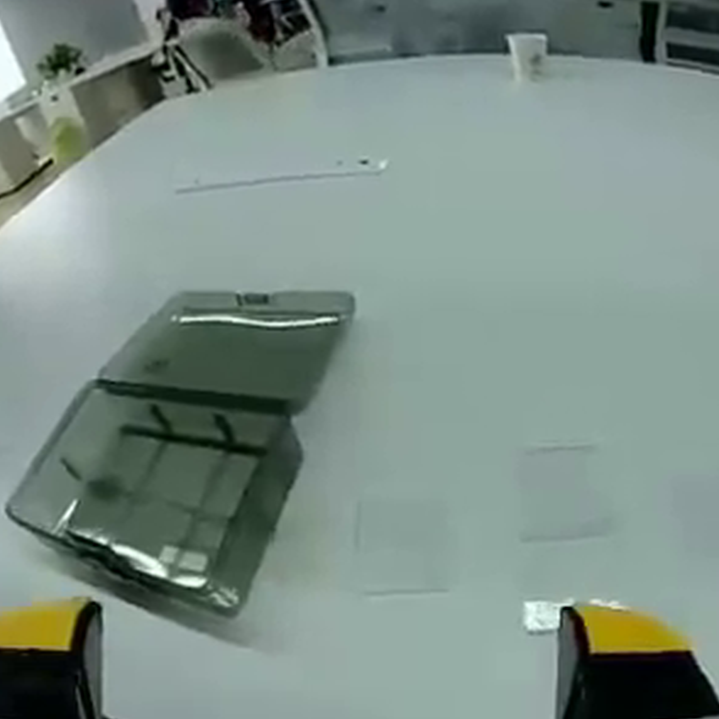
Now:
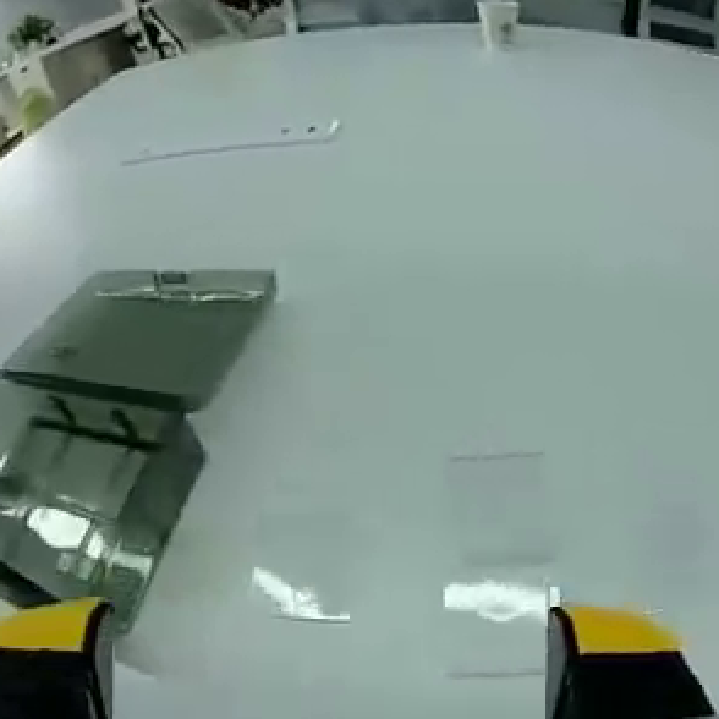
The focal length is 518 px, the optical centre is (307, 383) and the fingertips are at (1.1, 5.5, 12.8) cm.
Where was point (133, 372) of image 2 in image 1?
[237, 379]
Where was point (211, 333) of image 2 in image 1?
[305, 345]
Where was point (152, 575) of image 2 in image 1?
[260, 561]
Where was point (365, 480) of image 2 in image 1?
[448, 474]
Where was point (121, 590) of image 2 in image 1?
[231, 575]
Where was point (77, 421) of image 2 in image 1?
[173, 428]
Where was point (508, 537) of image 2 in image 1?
[571, 519]
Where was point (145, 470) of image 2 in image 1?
[255, 470]
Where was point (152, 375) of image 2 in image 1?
[257, 381]
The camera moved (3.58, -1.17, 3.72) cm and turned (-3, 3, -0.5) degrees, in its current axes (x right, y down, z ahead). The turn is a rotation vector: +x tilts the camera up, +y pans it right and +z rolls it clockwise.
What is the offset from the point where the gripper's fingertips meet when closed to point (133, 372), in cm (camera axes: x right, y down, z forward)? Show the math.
Same point in image 1: (237, 379)
Lens distortion: too large to triangulate
Estimated depth ≈ 29.6 cm
Right of the camera ≈ -10.4 cm
Down from the camera ≈ -0.6 cm
From the fingertips = (right, down, depth) − fingertips = (-10.4, -0.6, 29.6) − (1.1, 5.5, 12.8) = (-11.5, -6.1, 16.8) cm
Would the fingertips close on that exact spot? no
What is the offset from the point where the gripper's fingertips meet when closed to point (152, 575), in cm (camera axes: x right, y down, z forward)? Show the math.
Same point in image 1: (260, 561)
Lens distortion: too large to triangulate
Estimated depth ≈ 23.7 cm
Right of the camera ≈ -7.7 cm
Down from the camera ≈ 9.6 cm
From the fingertips = (right, down, depth) − fingertips = (-7.7, 9.6, 23.7) − (1.1, 5.5, 12.8) = (-8.8, 4.1, 10.9) cm
Would the fingertips close on that exact spot? no
